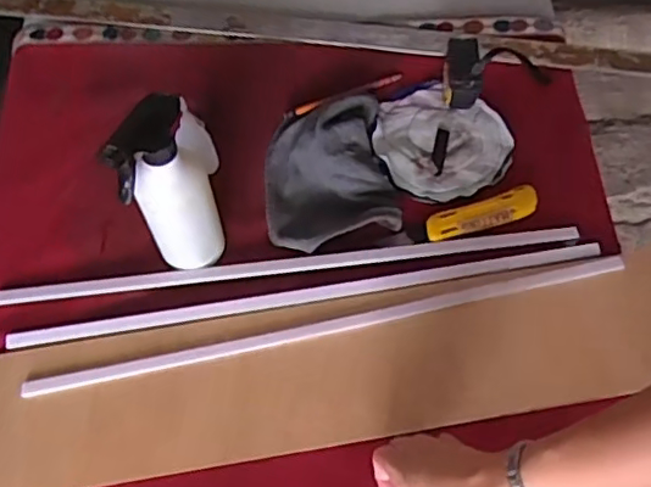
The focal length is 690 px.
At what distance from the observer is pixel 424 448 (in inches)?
22.52

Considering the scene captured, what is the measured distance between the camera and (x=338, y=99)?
808 millimetres

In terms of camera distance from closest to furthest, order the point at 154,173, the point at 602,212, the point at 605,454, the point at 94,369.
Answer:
1. the point at 605,454
2. the point at 154,173
3. the point at 94,369
4. the point at 602,212

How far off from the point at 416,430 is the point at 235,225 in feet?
0.94

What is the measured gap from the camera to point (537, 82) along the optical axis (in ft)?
2.70

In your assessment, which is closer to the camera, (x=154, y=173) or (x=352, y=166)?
(x=154, y=173)

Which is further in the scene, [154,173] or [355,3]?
[355,3]

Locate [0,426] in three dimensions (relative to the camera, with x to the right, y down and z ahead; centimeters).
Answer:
(-30.7, 17.3, 64.8)

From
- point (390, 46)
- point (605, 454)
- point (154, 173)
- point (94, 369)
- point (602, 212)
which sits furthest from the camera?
point (390, 46)

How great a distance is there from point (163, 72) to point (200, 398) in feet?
1.44

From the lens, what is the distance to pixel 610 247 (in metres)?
0.73

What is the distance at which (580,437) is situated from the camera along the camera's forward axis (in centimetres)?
45.7

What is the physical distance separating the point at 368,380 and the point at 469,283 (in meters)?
0.15

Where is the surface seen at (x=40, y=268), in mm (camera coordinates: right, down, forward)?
(-308, 27, 742)

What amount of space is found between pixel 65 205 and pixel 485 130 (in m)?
0.49

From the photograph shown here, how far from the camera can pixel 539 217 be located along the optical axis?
2.443 ft

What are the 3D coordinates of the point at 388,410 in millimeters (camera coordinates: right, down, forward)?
(59, 159, 651)

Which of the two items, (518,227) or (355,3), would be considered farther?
(355,3)

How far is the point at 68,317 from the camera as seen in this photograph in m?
0.71

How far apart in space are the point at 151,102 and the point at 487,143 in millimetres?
402

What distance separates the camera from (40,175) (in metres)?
0.78

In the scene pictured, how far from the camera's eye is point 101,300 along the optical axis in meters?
0.72

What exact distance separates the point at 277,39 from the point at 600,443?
0.63 m
